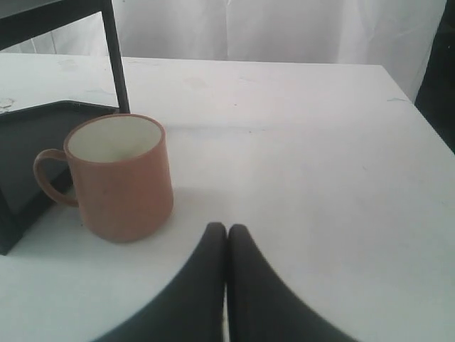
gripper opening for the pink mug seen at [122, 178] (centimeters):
11.3
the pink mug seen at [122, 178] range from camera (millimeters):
279
